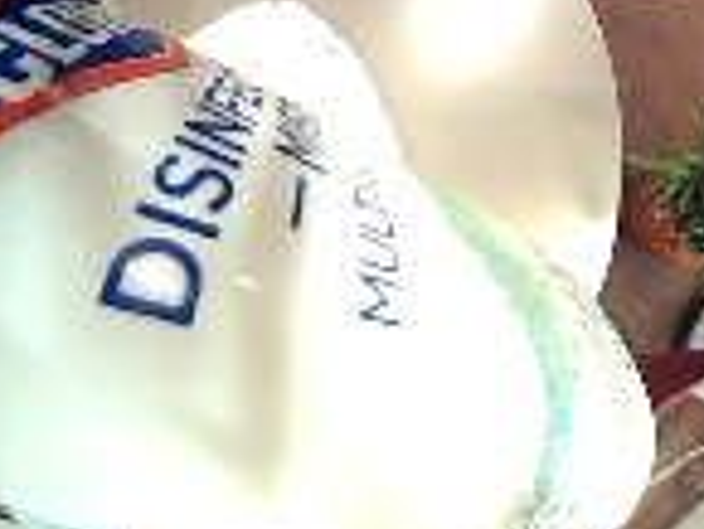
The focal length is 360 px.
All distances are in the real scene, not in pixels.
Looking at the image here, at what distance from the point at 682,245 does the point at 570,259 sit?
3.188 ft

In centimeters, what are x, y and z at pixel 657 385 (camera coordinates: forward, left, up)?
(41.3, -45.7, -19.3)

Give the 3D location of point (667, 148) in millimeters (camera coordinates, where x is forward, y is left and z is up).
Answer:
(1172, -1344, 548)

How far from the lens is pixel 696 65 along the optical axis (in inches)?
45.72

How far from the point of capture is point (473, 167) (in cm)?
33.9

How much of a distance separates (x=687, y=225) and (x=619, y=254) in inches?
16.83

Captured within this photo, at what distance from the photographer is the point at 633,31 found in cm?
113.4

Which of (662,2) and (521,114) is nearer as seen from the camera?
(521,114)

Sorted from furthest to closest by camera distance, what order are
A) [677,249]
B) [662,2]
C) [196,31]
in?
[662,2] → [677,249] → [196,31]

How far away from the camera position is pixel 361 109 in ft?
0.99

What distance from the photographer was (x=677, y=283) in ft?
4.06

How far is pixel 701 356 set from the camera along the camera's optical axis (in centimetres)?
41.2

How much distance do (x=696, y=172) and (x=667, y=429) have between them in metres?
1.69

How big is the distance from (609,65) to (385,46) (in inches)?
10.90

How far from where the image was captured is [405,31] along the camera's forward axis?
327 millimetres

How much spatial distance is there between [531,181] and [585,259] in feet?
0.37

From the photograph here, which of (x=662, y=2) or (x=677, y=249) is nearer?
(x=677, y=249)

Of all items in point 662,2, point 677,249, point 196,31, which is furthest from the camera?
point 662,2

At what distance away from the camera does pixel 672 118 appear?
1163 mm

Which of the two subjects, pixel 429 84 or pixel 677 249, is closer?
pixel 429 84

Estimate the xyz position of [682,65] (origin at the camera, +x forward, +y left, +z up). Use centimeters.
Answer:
(115.6, -151.5, 102.9)

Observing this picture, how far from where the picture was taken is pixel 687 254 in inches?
34.22

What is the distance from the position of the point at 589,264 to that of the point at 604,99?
0.20m
